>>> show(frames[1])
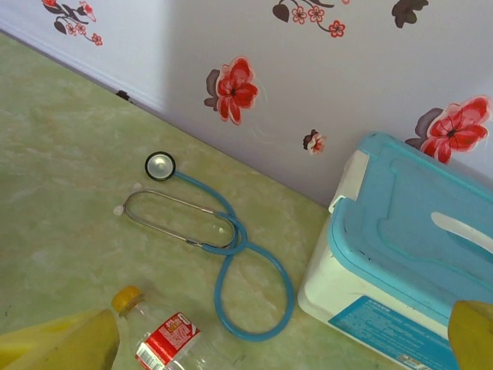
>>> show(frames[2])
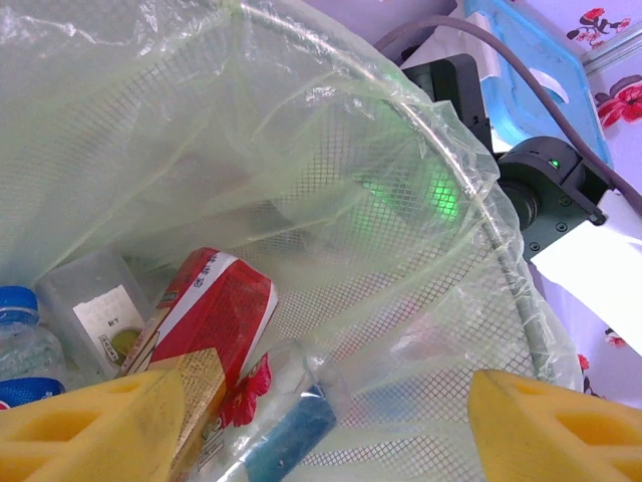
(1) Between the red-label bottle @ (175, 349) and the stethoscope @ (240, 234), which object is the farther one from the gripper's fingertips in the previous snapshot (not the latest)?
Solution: The stethoscope
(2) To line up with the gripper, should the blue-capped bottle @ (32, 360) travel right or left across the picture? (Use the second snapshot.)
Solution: Right
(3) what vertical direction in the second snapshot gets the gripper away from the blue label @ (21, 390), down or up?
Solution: Up
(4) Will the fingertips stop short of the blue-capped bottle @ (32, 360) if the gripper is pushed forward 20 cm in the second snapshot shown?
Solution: No
